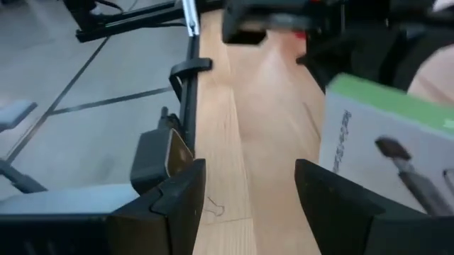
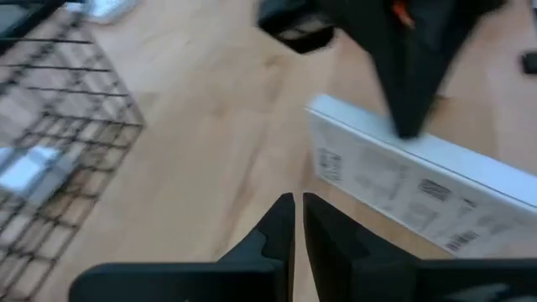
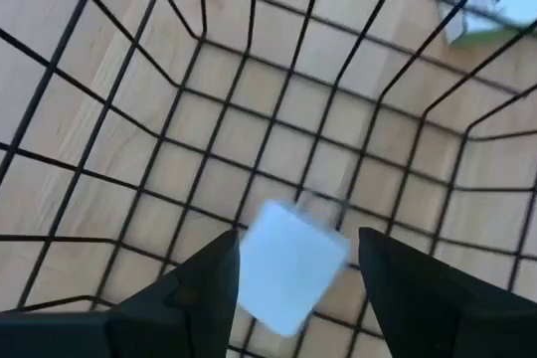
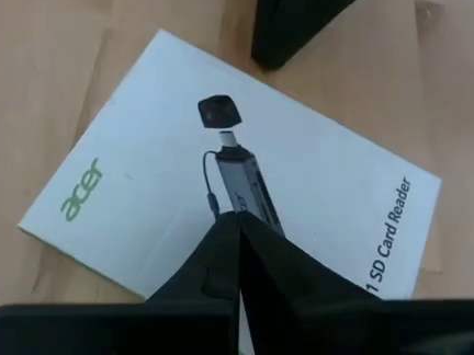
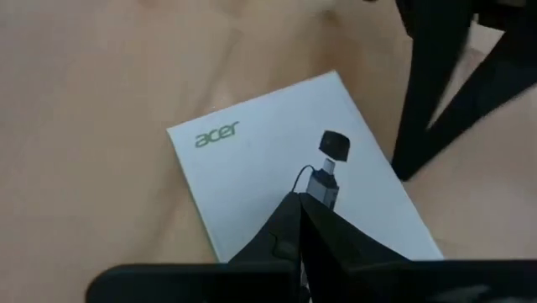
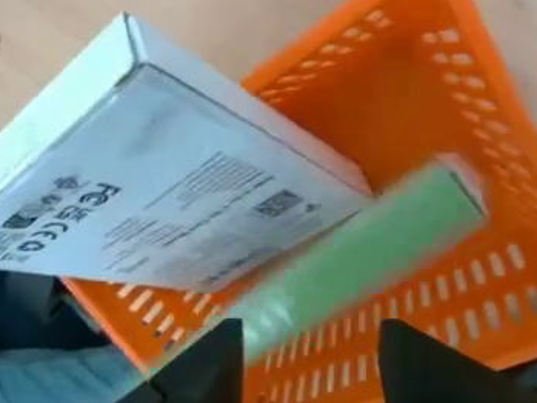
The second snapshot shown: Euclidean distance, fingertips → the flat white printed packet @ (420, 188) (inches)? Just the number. 3.0
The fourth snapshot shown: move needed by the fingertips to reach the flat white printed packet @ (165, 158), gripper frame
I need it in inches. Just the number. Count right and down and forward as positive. (-0.9, -0.6, 0.5)
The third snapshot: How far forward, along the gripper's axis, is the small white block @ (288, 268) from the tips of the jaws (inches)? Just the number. 0.7
